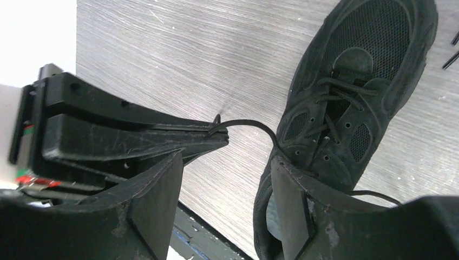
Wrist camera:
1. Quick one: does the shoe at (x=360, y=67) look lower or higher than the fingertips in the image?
higher
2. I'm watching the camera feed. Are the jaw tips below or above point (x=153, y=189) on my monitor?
above
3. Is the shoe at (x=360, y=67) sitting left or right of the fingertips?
right
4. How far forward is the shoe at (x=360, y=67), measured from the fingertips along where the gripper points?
70 mm
